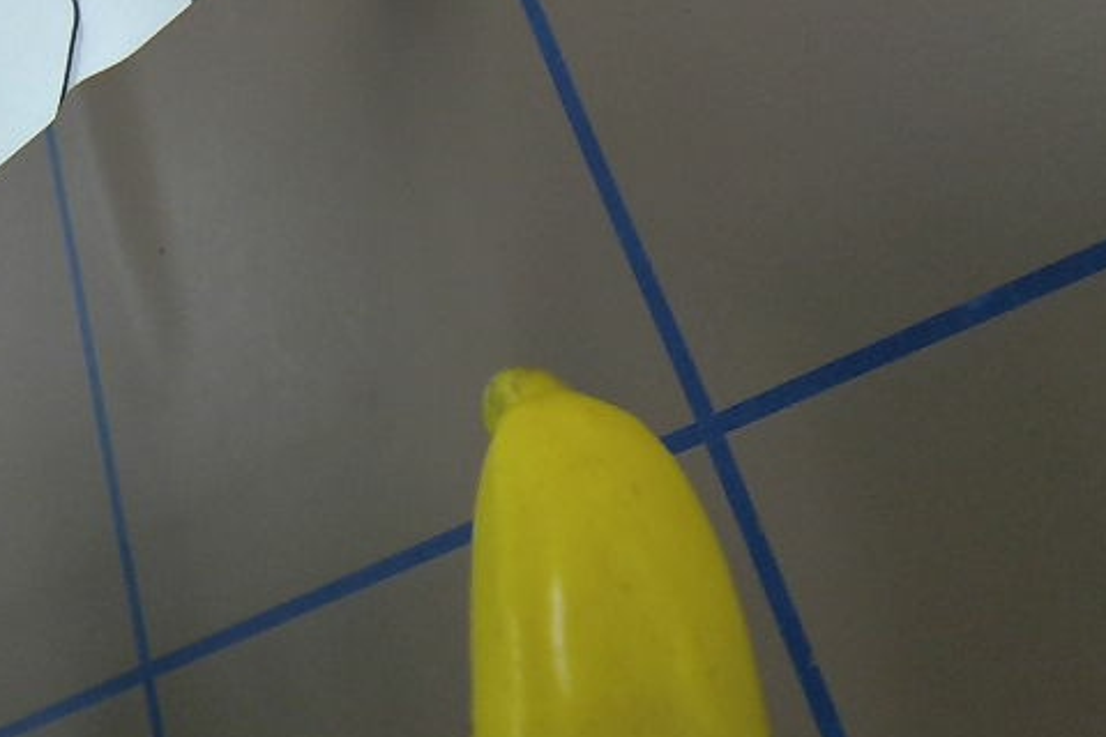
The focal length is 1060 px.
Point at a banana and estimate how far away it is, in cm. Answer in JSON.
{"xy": [614, 664], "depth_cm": 13.8}
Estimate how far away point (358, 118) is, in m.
0.634
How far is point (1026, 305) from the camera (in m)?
0.412
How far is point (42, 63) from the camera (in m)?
1.046
